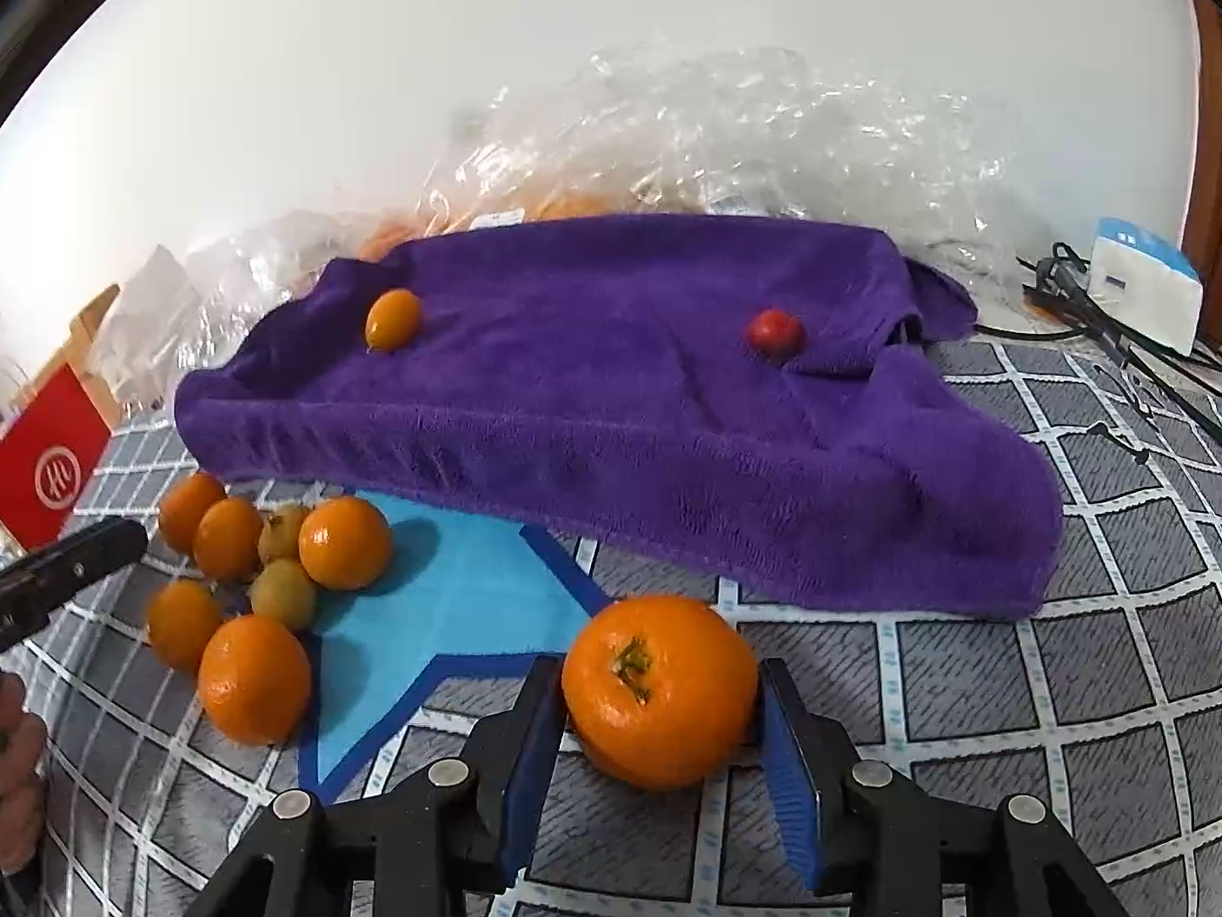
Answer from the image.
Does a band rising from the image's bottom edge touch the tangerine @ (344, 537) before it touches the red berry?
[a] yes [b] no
a
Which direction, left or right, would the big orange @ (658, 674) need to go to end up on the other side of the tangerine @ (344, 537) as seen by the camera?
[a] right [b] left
b
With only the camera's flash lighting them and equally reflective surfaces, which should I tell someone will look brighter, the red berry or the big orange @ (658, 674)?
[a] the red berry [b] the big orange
b
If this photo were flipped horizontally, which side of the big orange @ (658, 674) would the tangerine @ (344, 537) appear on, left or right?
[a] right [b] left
a
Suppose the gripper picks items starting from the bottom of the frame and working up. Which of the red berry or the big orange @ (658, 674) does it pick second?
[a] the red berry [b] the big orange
a
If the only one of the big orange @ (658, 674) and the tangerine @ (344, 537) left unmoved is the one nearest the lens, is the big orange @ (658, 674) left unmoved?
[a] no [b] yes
b
